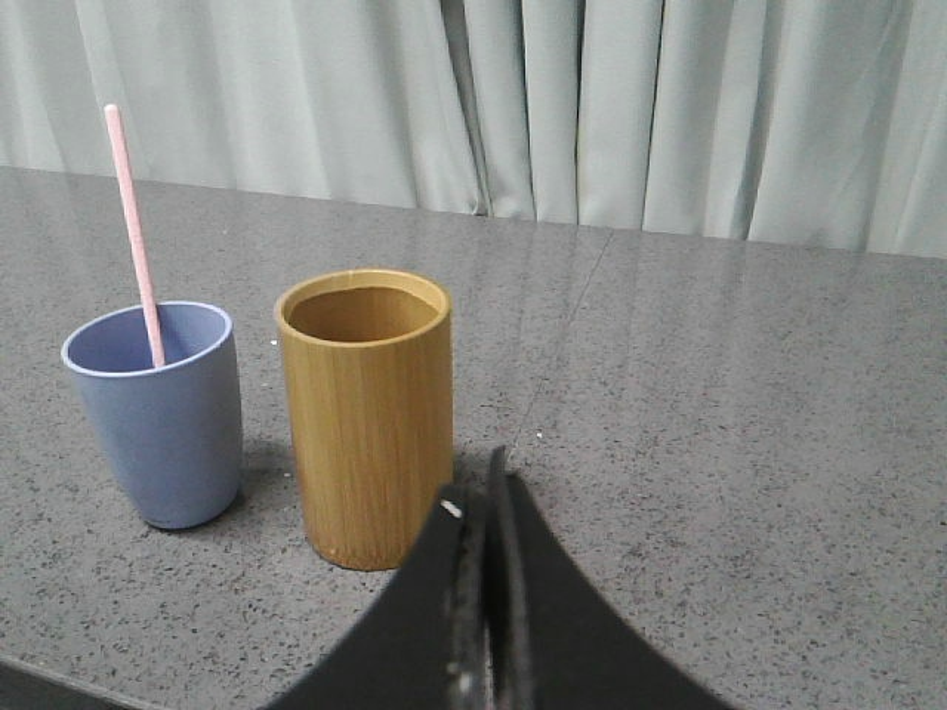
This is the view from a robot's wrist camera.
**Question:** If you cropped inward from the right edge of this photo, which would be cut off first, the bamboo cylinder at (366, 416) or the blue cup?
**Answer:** the bamboo cylinder

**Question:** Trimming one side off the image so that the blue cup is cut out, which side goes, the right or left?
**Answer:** left

